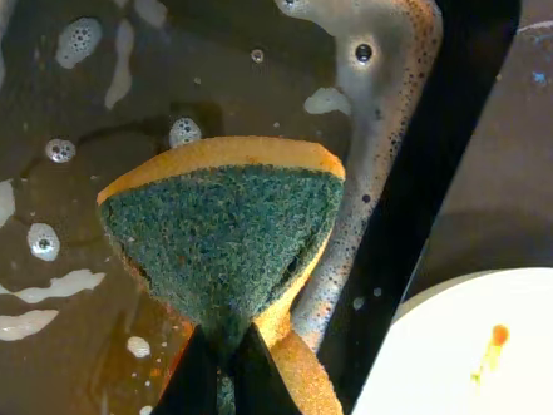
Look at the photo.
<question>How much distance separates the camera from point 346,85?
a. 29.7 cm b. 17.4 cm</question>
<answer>b. 17.4 cm</answer>
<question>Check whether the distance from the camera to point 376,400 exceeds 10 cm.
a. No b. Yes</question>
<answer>b. Yes</answer>
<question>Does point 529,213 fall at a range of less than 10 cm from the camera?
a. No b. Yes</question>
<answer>a. No</answer>
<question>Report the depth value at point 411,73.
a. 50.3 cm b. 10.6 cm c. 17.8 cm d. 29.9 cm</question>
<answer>c. 17.8 cm</answer>
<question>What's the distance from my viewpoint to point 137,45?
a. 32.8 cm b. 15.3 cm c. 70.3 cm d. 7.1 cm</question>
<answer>b. 15.3 cm</answer>
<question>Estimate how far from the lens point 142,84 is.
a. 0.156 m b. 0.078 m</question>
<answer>a. 0.156 m</answer>
